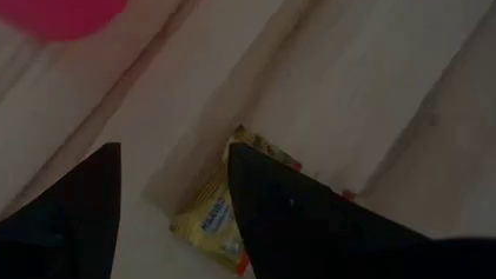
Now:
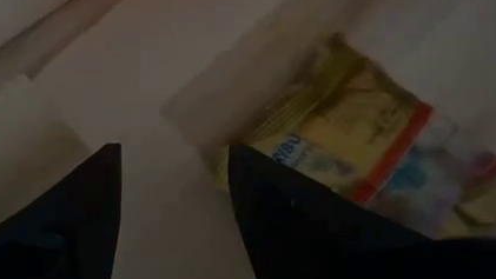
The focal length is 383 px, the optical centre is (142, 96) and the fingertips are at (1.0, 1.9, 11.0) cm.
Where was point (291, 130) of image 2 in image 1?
[220, 194]
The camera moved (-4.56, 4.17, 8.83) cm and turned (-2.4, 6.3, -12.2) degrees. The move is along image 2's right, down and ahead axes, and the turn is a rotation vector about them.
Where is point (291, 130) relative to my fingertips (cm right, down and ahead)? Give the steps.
Match in image 1: (220, 194)
Lens distortion: small
Without the rotation = (220, 194) rotated by (2.4, -6.3, 12.2) degrees = (157, 185)
Disparity in x = 157 - 291 = -134 px
Pixels from centre = 157 - 142 = 15 px
Depth = (focal length · move right - pixels from centre · move ahead) / disparity = (383 · (-4.56) - 15 · 8.83) / (-134) = (-1746.48 - 132.45) / (-134) = -1878.93 / (-134) = 14.0 cm
Right of the camera = (x - centre x) · depth / focal length = (291 - 142) · 14.0 / 383 = 5.4 cm
Down from the camera = (y - centre y) · depth / focal length = (130 - 96) · 14.0 / 383 = 1.2 cm
Offset = (right, down, depth) - fingertips = (5.4, 1.2, 14.0) - (1.0, 1.9, 11.0) = (4.4, -0.7, 3.0) cm
Between the fingers? no
